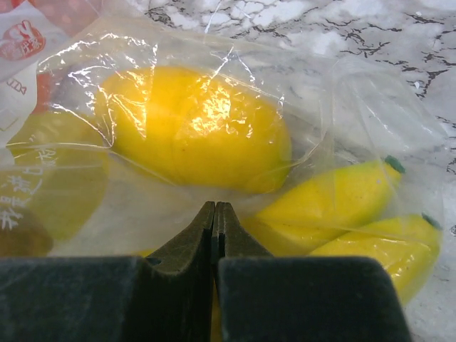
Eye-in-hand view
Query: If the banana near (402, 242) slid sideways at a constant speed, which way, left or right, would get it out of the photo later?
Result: left
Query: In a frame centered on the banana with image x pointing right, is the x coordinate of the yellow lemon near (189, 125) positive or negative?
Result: negative
